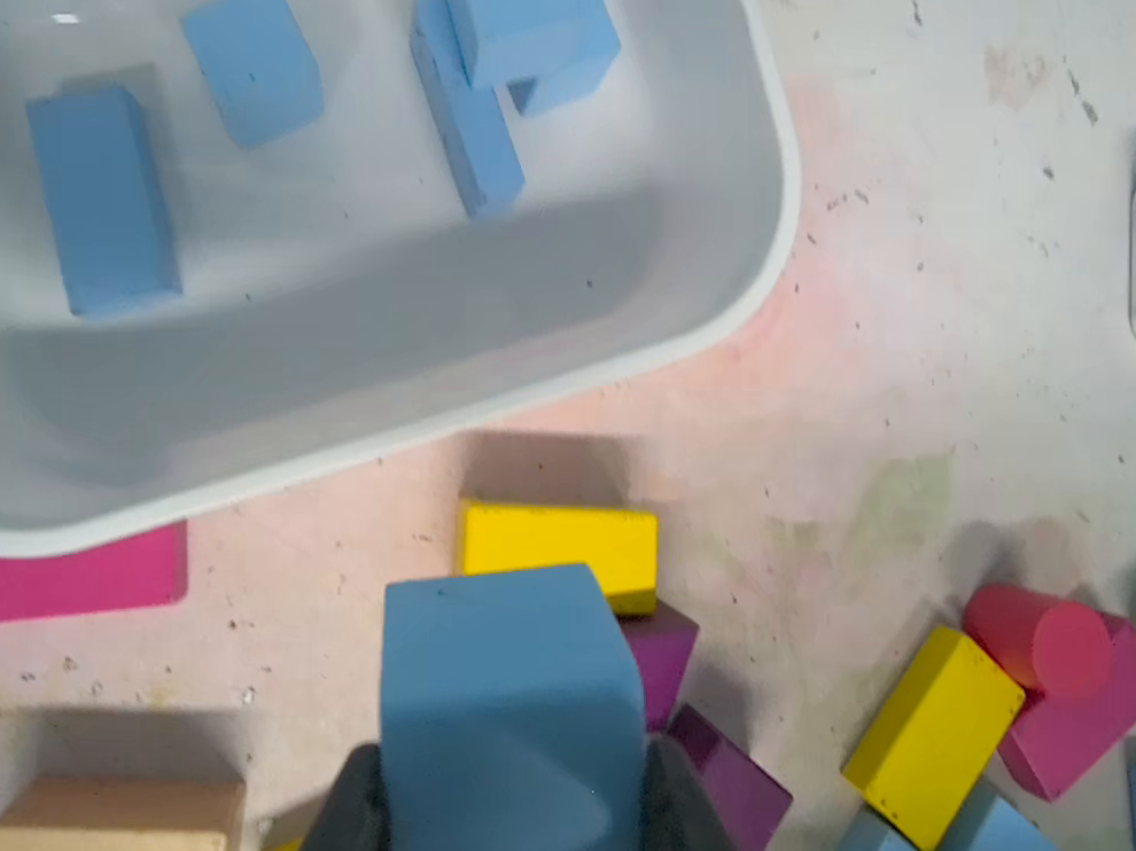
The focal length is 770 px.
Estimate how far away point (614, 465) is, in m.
0.26
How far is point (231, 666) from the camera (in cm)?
23.0
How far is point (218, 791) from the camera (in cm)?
22.2
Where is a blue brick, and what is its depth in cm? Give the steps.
Location: (512, 699)
Edges: (382, 763), (644, 743)
Apparent size = √((644 - 382)² + (763 - 743)²) = 263 px
True size ≈ 2.8 cm
Depth = focal length × true size / apparent size = 770 × 2.8 / 263 = 8.2 cm
